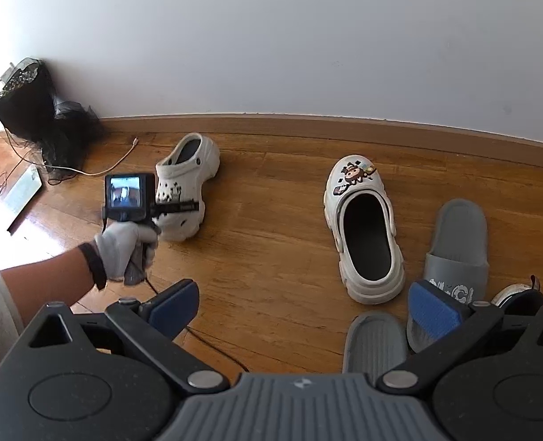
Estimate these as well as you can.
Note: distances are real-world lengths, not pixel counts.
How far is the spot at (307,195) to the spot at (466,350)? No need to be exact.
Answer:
about 528 millimeters
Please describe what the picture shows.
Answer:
The picture shows several pieces of footwear on a wooden floor beside a pale wall, with a gloved hand at the left and black gripper parts with blue pads in the foreground.
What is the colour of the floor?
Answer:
Brown
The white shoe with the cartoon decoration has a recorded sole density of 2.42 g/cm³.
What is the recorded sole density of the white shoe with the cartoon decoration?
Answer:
The recorded sole density is 2.42 g/cm³.
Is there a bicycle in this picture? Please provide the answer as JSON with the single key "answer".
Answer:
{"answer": "no"}
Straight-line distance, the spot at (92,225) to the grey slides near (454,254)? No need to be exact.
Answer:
about 787 millimeters
